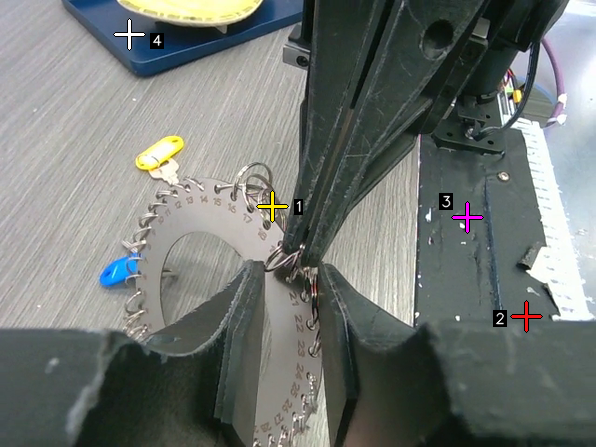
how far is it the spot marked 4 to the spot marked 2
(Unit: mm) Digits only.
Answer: 489
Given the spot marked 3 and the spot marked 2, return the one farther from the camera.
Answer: spot marked 3
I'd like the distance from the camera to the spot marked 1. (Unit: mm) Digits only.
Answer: 154
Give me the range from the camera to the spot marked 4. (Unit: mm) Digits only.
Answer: 423
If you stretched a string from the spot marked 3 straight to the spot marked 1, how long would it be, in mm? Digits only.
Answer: 219
